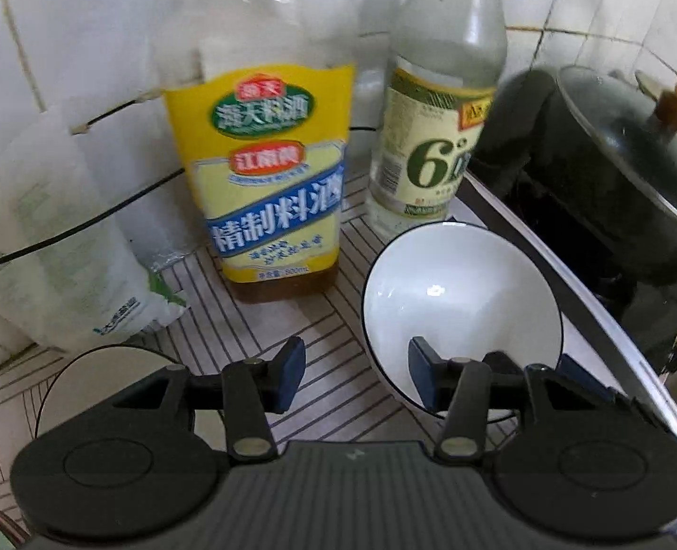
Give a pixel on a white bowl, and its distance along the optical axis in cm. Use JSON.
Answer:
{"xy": [458, 301], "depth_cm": 19.5}

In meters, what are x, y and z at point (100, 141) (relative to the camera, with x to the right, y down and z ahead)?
(-0.137, -0.074, 0.158)

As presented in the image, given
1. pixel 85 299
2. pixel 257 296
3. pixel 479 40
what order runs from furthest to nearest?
pixel 257 296 → pixel 85 299 → pixel 479 40

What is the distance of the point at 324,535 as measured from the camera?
0.137 feet

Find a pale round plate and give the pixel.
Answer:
(113, 367)

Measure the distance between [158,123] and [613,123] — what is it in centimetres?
34.1

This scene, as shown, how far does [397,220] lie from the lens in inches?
9.06

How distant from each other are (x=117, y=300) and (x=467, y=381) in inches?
7.83

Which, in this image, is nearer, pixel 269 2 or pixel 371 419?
pixel 269 2

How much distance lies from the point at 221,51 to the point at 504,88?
1.100ft

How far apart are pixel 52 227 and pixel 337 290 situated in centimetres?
18.2

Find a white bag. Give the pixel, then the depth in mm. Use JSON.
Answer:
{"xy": [65, 254], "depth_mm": 148}

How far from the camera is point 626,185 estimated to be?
0.19 meters

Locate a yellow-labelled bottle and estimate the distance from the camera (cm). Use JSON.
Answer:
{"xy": [273, 197], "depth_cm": 15.6}

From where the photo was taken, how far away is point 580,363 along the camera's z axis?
20.6 centimetres

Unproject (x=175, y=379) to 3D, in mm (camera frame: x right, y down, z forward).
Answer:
(-43, 28, 84)

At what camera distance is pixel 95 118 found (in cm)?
14.6

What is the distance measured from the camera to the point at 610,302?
0.28 meters

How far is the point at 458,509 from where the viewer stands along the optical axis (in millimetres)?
45

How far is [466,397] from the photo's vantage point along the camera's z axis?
7.7 centimetres

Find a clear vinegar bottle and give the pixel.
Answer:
[425, 150]

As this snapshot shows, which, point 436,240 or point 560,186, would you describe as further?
point 560,186
